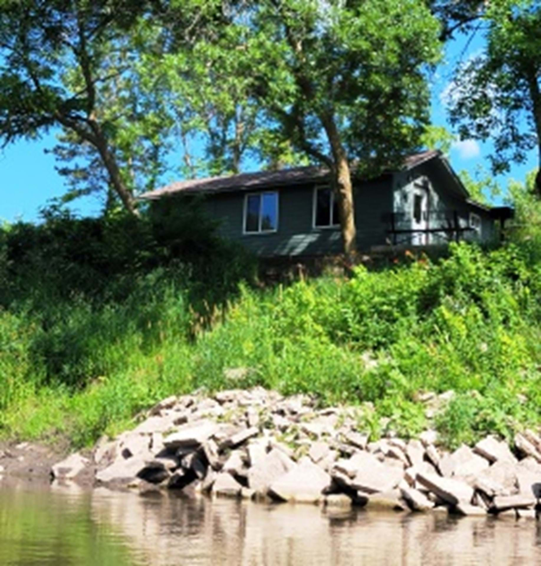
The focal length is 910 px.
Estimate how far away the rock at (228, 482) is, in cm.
989.1
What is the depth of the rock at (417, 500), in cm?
900.0
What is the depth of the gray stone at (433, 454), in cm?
985.2
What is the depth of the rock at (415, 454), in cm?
984.4
